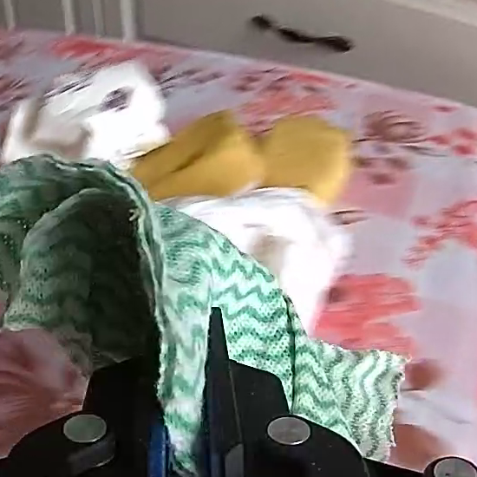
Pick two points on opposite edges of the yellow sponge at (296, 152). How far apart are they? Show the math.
Physical size ≈ 5.2 cm
Opposite edges: (261, 142), (350, 168)
Size in pixels = √((350 - 261)² + (168 - 142)²) = 93 px
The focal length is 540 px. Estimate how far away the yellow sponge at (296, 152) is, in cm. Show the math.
Depth = focal length × physical size / size in pixels = 540 × 5.2 / 93 = 30.2 cm
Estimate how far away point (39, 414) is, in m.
0.20
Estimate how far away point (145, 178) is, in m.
0.27
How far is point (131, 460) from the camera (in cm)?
7.5
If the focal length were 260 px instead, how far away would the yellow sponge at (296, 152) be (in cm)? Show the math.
Depth = focal length × physical size / size in pixels = 260 × 5.2 / 93 = 14.5 cm
